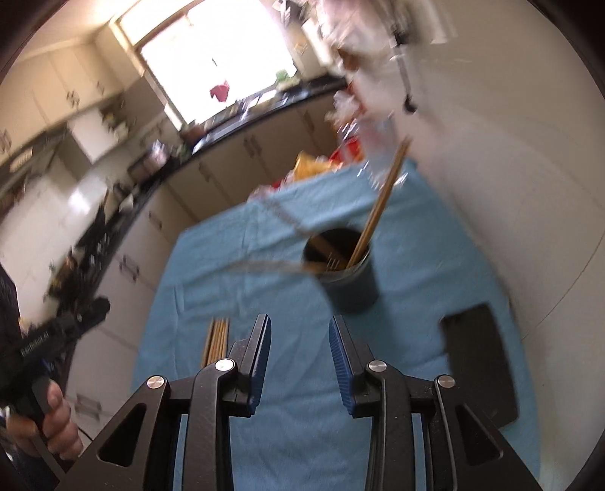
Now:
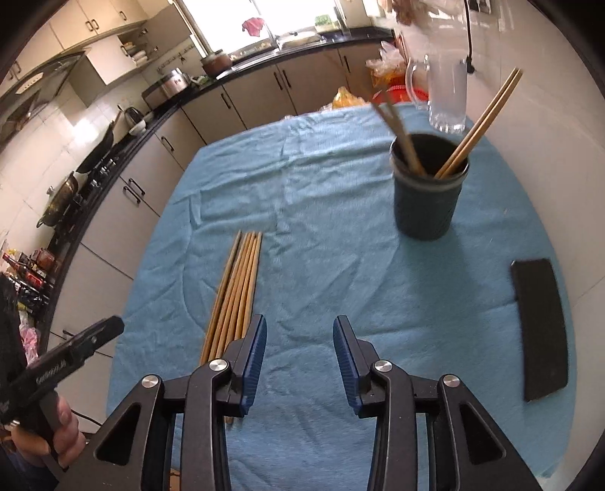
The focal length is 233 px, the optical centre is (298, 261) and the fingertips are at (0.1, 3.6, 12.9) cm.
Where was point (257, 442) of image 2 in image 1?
[235, 476]
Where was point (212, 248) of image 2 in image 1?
[194, 332]
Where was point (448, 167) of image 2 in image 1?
[354, 258]
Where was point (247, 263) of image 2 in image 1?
[219, 343]
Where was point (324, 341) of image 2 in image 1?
[274, 404]
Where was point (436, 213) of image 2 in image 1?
[358, 292]
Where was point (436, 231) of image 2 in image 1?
[365, 304]
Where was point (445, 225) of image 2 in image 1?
[372, 297]
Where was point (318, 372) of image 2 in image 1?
[273, 427]
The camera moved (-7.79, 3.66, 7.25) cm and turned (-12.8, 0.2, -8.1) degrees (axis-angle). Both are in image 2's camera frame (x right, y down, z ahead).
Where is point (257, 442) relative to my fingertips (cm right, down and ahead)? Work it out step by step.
In image 1: (235, 476)
Lens distortion: too large to triangulate
Depth by eye ~ 18.1 cm
Right of the camera ~ -4.1 cm
Down from the camera ~ 18.5 cm
From the fingertips = (right, down, depth) - fingertips = (-4.1, 18.5, 18.1) - (0.1, 3.6, 12.9) = (-4.2, 14.9, 5.2) cm
Between the fingers? no
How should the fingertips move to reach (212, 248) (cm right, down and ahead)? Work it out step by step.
In image 1: (194, 332)
Lens distortion: too large to triangulate
Depth by eye ~ 34.0 cm
Right of the camera ~ -13.2 cm
Down from the camera ~ -1.9 cm
From the fingertips = (right, down, depth) - fingertips = (-13.2, -1.9, 34.0) - (0.1, 3.6, 12.9) = (-13.3, -5.5, 21.1) cm
Between the fingers? no
